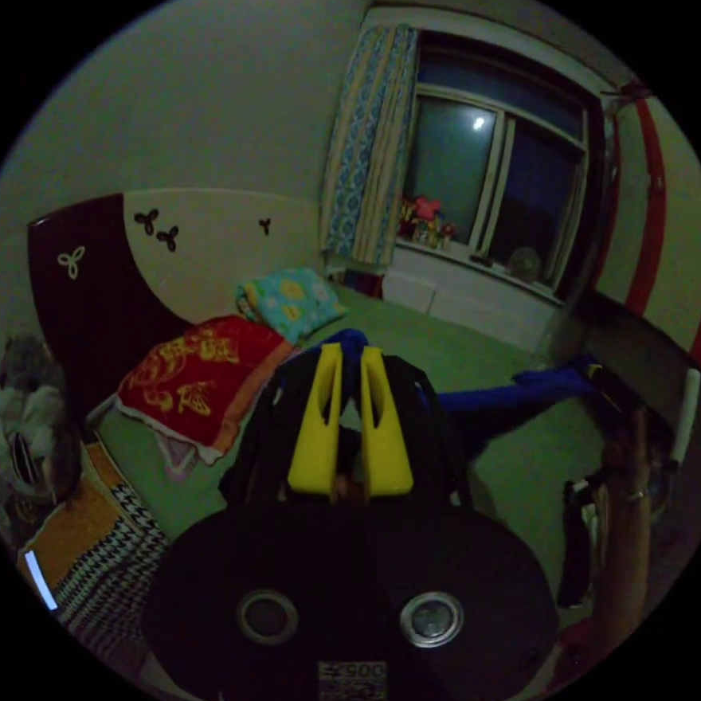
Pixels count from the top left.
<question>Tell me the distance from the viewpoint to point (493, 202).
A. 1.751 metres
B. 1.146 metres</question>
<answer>B. 1.146 metres</answer>
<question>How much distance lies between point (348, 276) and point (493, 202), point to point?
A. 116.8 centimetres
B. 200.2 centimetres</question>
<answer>A. 116.8 centimetres</answer>
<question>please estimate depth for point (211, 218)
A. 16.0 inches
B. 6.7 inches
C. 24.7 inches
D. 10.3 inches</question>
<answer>C. 24.7 inches</answer>
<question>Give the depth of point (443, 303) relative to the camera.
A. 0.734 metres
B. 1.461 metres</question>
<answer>B. 1.461 metres</answer>
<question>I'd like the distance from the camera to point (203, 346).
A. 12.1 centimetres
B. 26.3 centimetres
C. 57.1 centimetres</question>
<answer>C. 57.1 centimetres</answer>
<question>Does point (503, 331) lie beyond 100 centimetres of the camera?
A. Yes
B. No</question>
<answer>A. Yes</answer>
